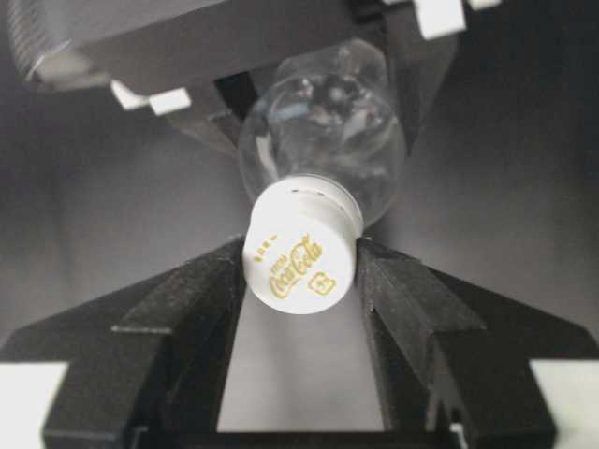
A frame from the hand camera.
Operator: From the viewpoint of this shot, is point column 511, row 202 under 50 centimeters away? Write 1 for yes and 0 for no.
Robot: 1
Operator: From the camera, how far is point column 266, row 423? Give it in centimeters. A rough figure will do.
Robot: ~44 centimeters.
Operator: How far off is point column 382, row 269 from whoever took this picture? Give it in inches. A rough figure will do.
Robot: ~5 inches.
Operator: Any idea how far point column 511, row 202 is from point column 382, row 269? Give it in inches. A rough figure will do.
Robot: ~10 inches.
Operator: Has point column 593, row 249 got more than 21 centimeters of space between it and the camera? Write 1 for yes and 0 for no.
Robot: 1
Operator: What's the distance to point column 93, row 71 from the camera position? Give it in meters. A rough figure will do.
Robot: ~0.14 meters.
